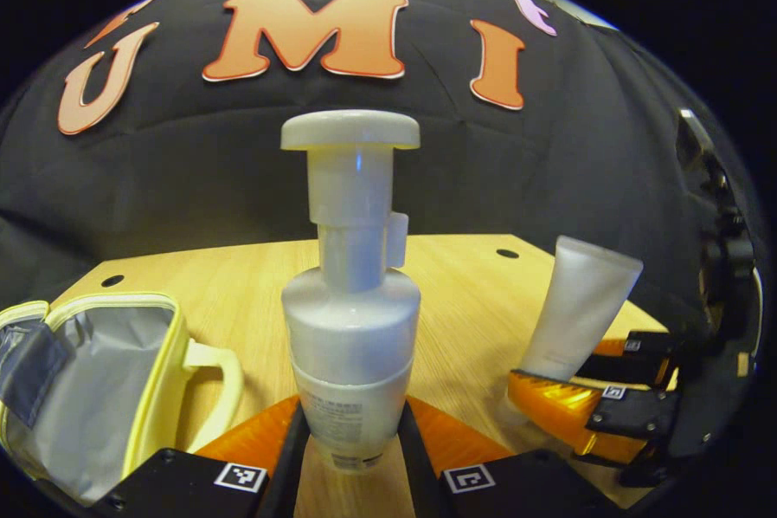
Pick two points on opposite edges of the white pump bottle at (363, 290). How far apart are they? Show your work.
True size: about 4.6 cm
Edge pixels: (283, 290), (419, 290)
Size in the image = 419 - 283 = 136 px
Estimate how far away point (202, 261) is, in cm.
51.0
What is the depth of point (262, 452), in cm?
8.4
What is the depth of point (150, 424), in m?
0.12
